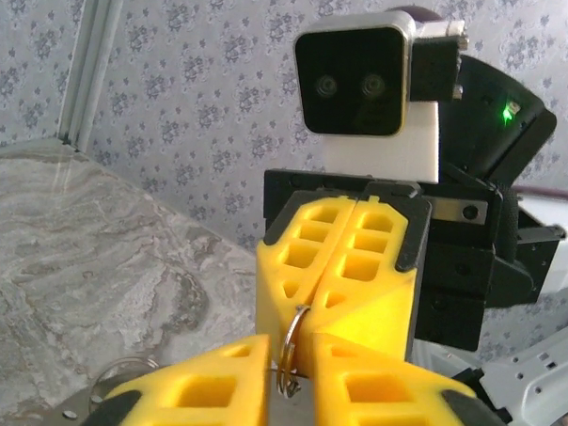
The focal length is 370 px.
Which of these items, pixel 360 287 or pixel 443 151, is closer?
pixel 360 287

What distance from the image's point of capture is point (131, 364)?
391 mm

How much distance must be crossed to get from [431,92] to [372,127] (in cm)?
2.5

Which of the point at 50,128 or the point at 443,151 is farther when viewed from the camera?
the point at 50,128

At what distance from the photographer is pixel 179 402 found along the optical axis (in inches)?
2.67

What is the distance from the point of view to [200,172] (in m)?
0.73

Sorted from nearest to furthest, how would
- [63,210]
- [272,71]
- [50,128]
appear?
[63,210] → [272,71] → [50,128]

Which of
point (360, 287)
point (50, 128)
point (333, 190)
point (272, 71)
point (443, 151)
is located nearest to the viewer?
point (360, 287)

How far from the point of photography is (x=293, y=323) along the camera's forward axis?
3.67 inches

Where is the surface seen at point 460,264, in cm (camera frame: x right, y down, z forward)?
(7.3, 2.1, 15.1)

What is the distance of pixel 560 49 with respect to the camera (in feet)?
1.75

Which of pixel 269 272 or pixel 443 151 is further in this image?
pixel 443 151

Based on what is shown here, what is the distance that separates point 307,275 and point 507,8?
61.7cm

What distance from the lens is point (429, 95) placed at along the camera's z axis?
13.6cm

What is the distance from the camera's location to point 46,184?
0.57 m

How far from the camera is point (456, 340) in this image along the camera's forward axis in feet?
0.51

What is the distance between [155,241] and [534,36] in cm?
64.6

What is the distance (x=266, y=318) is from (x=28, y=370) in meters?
0.35

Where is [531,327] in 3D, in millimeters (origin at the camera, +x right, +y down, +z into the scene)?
(454, 210, 668)

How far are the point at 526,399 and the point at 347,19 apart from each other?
15.49 inches

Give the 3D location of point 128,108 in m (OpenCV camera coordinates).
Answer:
(-0.306, -0.205, 0.723)

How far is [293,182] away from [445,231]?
6.8 centimetres

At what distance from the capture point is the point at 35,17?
1.861 ft
